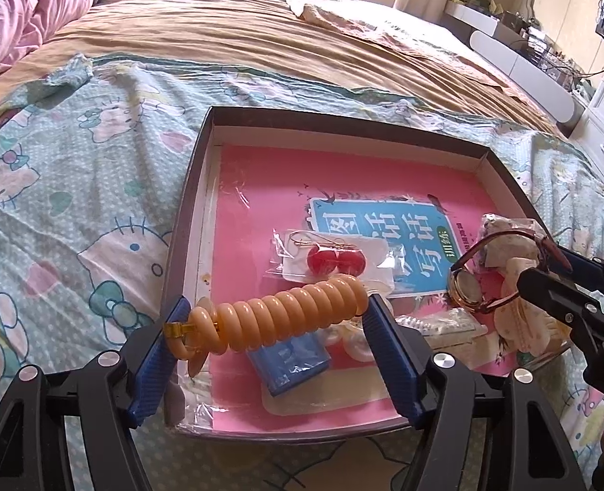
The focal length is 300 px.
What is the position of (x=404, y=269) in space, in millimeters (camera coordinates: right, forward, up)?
(70, 196, -17)

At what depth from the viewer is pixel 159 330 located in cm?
8.6

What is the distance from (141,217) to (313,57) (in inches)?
16.62

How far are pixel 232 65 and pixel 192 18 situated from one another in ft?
1.288

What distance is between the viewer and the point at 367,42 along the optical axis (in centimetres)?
52.7

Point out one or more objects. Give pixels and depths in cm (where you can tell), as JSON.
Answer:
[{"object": "small blue box", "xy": [290, 362], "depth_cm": 12.3}, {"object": "clear bag", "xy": [334, 260]}, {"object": "watch", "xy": [470, 289], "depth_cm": 19.0}, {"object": "pink book", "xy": [276, 170], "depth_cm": 23.2}, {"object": "shallow dark-rimmed box", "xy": [189, 209], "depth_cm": 16.1}, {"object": "orange ribbed hair clip", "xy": [295, 315], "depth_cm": 9.9}]

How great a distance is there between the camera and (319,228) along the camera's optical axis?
204mm

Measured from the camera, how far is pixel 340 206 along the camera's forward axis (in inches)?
8.74

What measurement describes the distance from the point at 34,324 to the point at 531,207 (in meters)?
0.408

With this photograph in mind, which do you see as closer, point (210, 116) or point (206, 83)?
point (210, 116)

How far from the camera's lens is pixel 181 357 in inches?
3.33

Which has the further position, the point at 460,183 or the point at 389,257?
the point at 460,183

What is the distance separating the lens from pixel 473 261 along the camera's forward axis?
0.707 feet

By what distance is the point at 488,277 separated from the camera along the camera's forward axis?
20.9 cm

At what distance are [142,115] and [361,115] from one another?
0.796 ft

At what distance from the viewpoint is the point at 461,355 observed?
150 millimetres

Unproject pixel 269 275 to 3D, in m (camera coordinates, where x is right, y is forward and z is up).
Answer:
(-0.019, 0.175, -0.018)

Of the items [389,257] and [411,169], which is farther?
[411,169]
